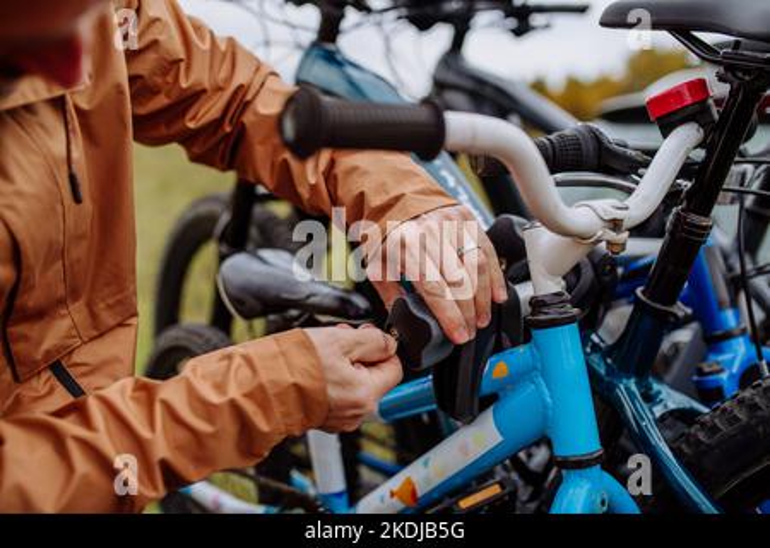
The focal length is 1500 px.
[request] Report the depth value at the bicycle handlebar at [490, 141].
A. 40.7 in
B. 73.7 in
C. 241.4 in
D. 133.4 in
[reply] A
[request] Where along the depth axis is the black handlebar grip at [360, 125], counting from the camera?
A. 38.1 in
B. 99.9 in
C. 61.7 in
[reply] A
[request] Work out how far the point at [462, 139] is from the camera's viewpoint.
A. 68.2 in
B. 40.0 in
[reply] B
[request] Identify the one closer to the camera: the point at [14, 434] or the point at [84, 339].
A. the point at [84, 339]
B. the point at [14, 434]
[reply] B
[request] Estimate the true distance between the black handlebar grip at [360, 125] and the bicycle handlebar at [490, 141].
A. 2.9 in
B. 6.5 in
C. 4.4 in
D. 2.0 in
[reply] C
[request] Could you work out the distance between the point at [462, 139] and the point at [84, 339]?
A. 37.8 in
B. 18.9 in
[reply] B
